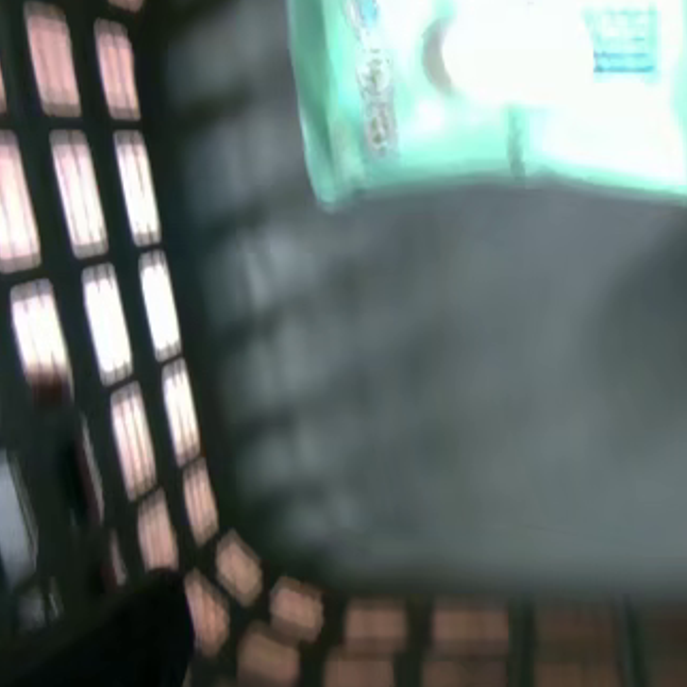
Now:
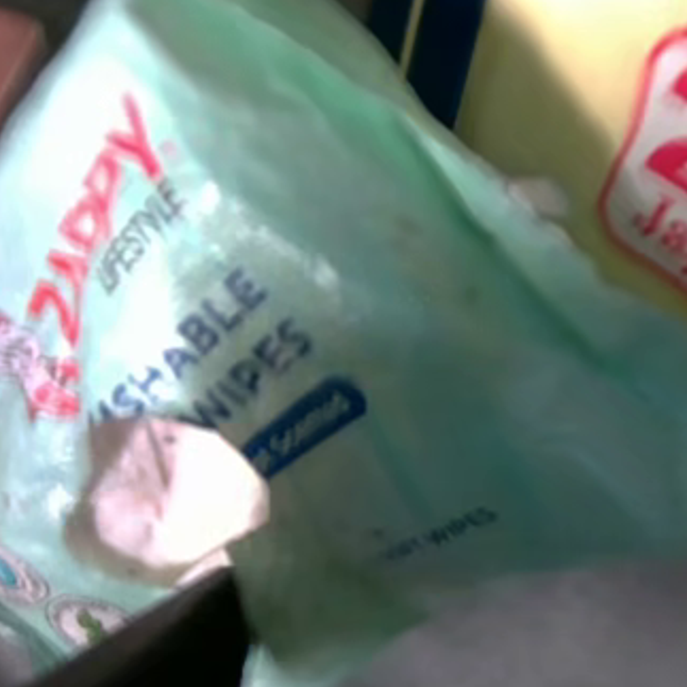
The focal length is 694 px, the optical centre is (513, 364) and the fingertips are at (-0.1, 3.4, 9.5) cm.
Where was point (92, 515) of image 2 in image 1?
[439, 48]
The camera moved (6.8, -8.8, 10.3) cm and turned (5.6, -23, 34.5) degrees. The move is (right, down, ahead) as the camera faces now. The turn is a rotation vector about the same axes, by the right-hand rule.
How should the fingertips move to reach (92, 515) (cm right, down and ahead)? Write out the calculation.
In image 1: (439, 48)
Lens distortion: small
Corrected for the turn = (439, 48) rotated by (-5.6, 23, -34.5) degrees = (561, 139)
Parallax in x = 561 - 92 = 469 px
Pixels from centre = 561 - 513 = 48 px
Depth = (focal length * move right - pixels from centre * move ahead) / parallax = (694 * 6.8 - 48 * 10.3) / 469 = (4719.2 - 494.4) / 469 = 4224.8 / 469 = 9.0 cm
Right of the camera = (x - centre x) * depth / focal length = (92 - 513) * 9.0 / 694 = -5.5 cm
Down from the camera = (y - centre y) * depth / focal length = (515 - 364) * 9.0 / 694 = 2.0 cm
Offset = (right, down, depth) - fingertips = (-5.5, 2.0, 9.0) - (-0.1, 3.4, 9.5) = (-5.4, -1.4, -0.5) cm
Between the fingers? no
